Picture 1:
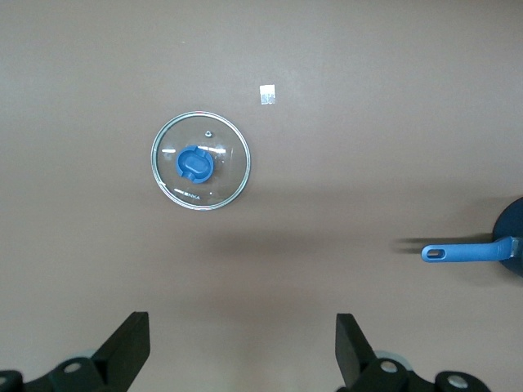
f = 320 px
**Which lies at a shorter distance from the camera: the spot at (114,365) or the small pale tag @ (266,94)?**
spot at (114,365)

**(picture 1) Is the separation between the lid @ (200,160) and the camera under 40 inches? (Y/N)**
Y.

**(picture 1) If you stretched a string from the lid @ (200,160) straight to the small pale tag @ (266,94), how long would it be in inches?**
6.2

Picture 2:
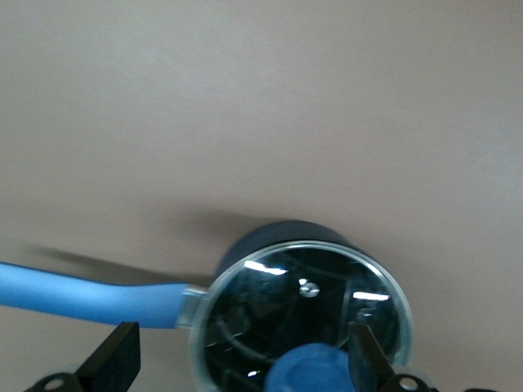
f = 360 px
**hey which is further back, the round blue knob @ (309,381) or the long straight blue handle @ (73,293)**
long straight blue handle

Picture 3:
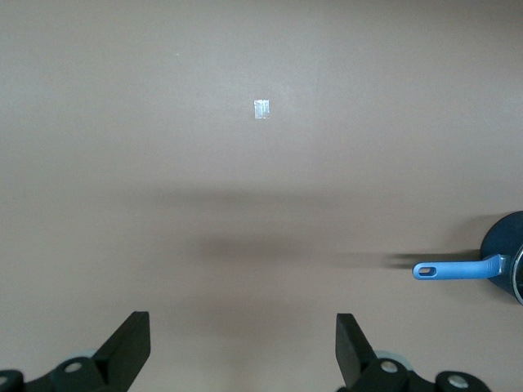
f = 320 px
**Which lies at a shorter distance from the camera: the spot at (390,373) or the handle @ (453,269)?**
spot at (390,373)

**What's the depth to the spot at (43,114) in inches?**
20.3

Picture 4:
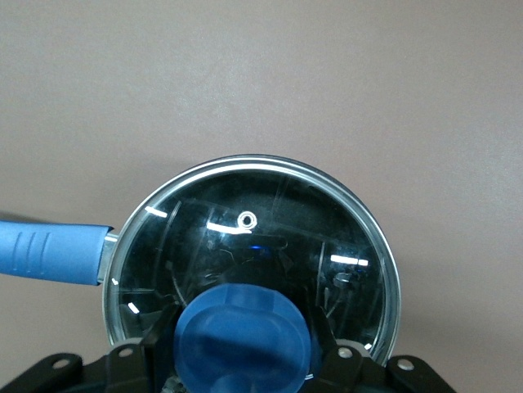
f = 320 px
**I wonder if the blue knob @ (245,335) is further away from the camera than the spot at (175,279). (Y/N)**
N.

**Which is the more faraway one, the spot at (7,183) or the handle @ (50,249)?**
spot at (7,183)

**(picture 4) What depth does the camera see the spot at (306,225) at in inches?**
7.0

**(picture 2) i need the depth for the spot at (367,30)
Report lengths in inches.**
12.6

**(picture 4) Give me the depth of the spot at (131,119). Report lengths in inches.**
10.3

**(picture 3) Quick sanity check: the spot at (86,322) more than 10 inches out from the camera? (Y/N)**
Y.

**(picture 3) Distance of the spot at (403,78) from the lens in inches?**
20.6

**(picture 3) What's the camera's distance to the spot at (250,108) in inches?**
20.7

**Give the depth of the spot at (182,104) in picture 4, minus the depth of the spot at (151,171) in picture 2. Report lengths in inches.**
-2.8

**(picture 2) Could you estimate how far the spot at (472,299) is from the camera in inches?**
14.5

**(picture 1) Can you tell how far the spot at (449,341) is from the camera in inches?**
24.7

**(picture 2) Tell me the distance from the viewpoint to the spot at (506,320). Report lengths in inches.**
14.7

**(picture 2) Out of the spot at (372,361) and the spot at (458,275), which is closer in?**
spot at (372,361)

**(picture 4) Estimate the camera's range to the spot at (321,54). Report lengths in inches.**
10.0

